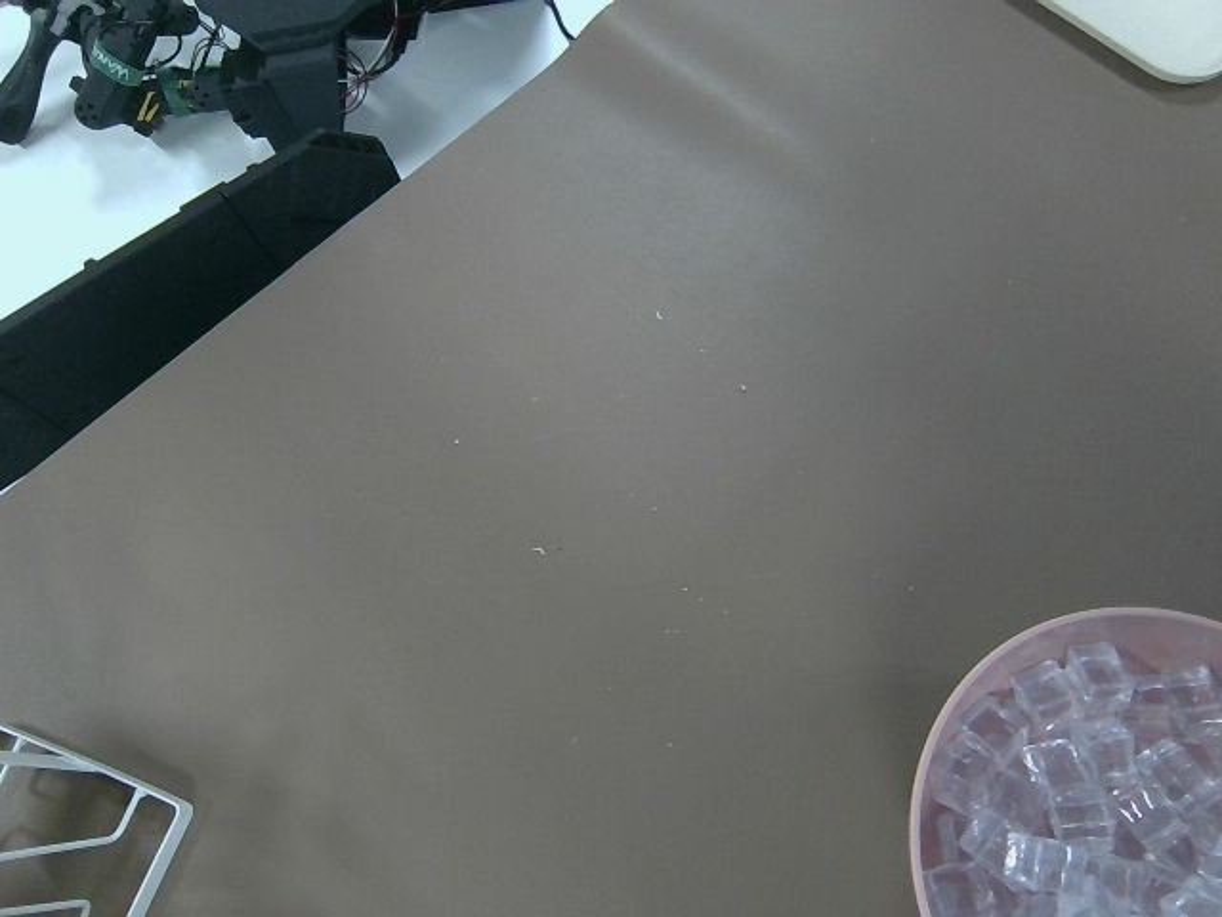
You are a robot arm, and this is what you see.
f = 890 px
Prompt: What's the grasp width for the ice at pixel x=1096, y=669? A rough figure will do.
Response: around 23mm

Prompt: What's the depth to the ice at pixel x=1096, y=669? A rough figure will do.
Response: around 396mm

